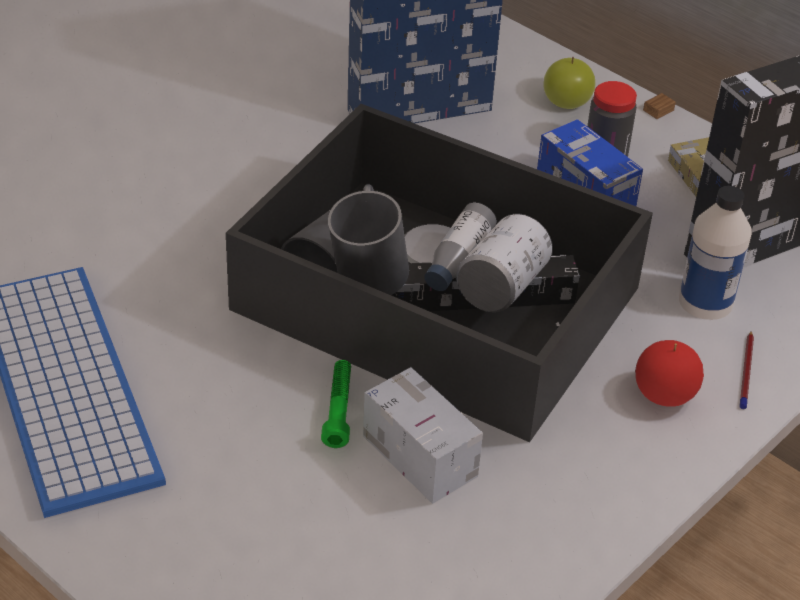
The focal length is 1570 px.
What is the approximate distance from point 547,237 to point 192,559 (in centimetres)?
55.8

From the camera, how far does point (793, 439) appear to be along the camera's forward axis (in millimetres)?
2546

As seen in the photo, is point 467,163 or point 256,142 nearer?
point 467,163

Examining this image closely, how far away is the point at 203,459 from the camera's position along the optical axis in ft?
5.563

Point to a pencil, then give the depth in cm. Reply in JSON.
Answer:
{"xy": [746, 371], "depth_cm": 181.8}

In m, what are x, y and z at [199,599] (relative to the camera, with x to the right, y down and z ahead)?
(-0.199, 0.297, 1.560)

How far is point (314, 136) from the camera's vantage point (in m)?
2.129

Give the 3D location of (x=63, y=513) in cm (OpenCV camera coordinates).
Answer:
(-35.0, 22.2, 163.3)

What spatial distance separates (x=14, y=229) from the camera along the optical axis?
77.22 inches

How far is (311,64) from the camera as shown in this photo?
7.396ft

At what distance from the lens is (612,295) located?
5.978 ft

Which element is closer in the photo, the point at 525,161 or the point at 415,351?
the point at 415,351

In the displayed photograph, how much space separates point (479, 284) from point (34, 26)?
897 mm

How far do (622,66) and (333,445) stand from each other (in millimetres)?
964

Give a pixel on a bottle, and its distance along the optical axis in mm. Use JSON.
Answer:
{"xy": [459, 244], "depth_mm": 1835}

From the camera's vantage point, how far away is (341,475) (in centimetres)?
168.7

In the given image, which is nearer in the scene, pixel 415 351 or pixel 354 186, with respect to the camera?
pixel 415 351

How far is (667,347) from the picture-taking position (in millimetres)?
1753

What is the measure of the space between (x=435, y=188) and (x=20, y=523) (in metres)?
0.682
